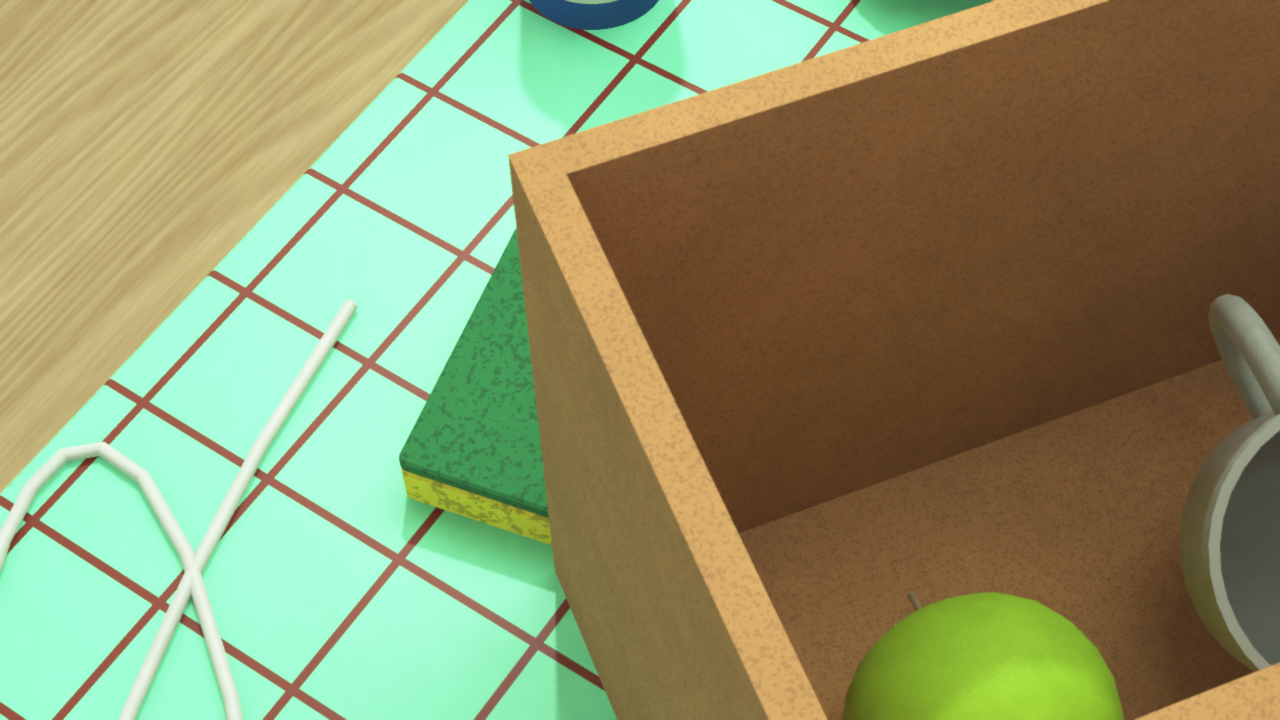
**Which is nearer to us in this shot, the spot at [1061, 95] or the spot at [1161, 556]?**
The spot at [1061, 95].

**distance camera the mug at [1247, 502]
Use cm.**
64.6cm.

**Does the spot at [107, 199] appear deeper in the image than the spot at [690, 409]? Return a boolean.**
True

